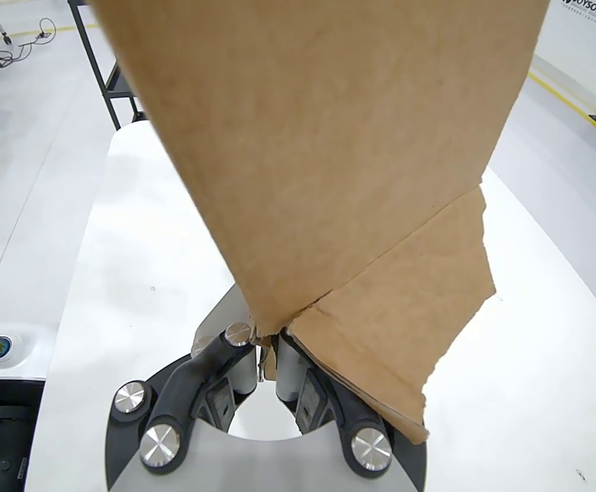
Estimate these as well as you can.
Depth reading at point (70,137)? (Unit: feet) 4.4 ft.
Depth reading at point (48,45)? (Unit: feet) 6.4 ft.
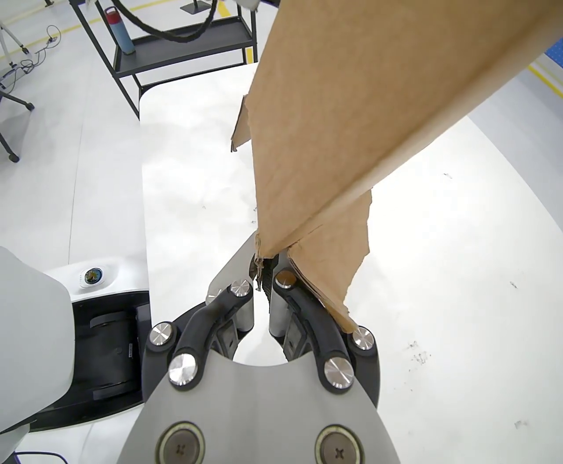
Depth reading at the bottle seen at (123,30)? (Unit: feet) 3.1 ft.
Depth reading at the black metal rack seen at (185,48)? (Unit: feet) 3.4 ft.
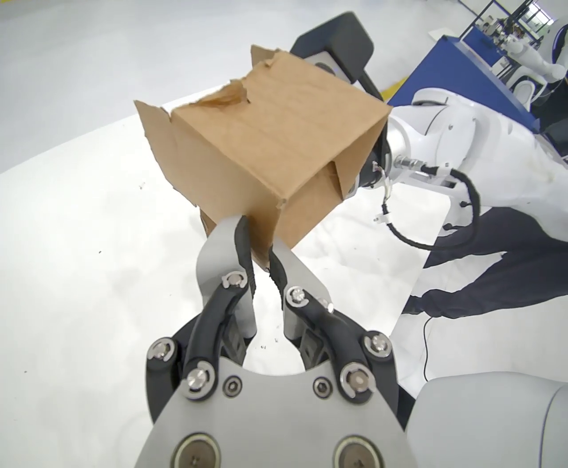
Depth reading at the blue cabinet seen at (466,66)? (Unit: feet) 2.9 ft.
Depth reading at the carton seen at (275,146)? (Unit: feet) 0.3 ft.
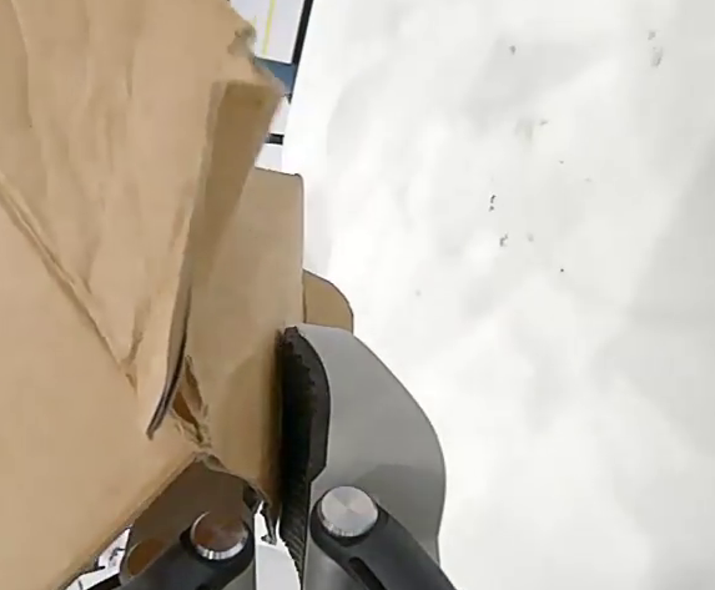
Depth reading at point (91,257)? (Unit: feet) 0.3 ft.
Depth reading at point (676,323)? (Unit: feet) 0.6 ft.
